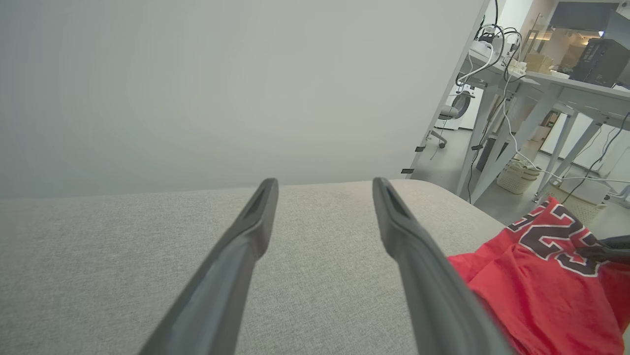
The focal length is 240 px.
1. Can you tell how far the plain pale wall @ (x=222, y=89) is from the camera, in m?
Roughly 0.514 m.
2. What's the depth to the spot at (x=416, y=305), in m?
0.062 m from the camera.
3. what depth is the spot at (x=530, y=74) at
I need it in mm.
Roughly 912 mm from the viewpoint.
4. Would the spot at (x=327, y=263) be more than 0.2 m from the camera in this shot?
yes
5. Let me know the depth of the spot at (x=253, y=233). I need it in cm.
Depth: 7.7 cm.
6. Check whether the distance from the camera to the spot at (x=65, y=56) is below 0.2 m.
no
